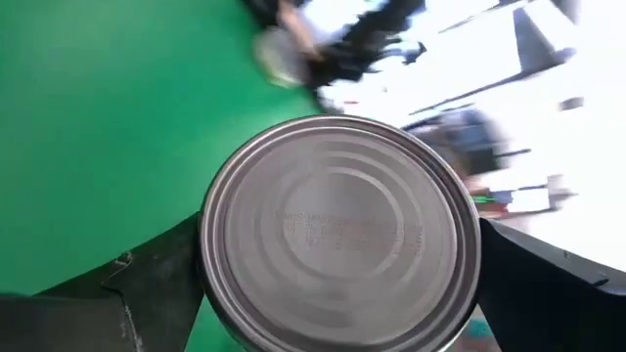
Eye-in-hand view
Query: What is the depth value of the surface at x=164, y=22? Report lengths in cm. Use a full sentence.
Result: The depth of the surface at x=164, y=22 is 32.2 cm.
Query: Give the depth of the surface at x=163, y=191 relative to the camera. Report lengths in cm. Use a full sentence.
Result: The photo places the surface at x=163, y=191 at a depth of 26.6 cm.
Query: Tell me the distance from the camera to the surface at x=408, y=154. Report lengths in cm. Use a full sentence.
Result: The range from the camera to the surface at x=408, y=154 is 10.7 cm.
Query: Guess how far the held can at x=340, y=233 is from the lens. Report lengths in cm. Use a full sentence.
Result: From where the picture was taken, the held can at x=340, y=233 is about 9.4 cm away.
